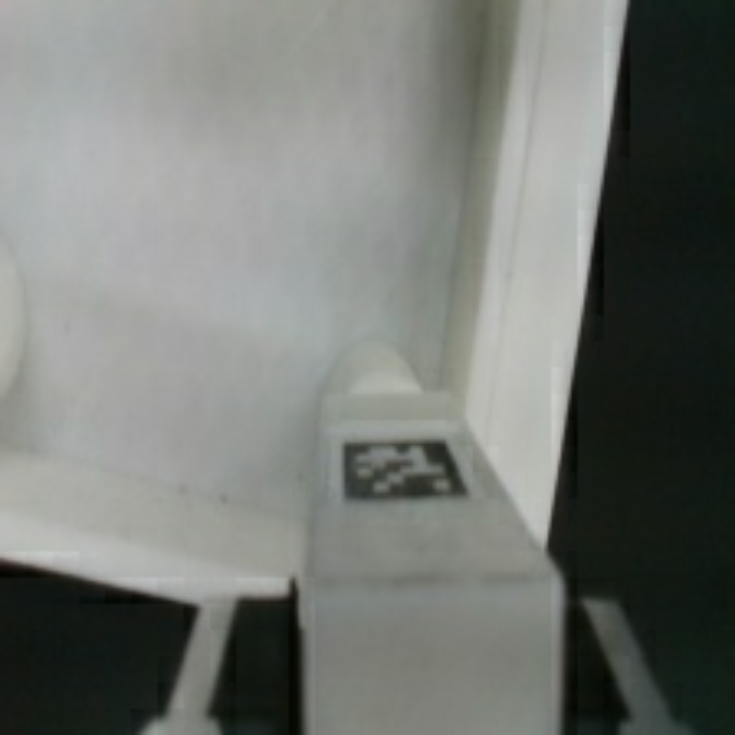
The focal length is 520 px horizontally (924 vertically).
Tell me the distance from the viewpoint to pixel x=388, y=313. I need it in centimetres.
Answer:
15.7 centimetres
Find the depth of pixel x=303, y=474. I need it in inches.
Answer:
6.2 inches
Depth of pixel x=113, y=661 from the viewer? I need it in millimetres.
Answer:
157 millimetres
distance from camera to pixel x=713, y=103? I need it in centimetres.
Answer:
16.3 centimetres
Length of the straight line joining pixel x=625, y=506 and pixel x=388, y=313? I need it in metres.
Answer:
0.089 metres
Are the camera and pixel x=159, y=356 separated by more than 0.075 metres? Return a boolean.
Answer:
true
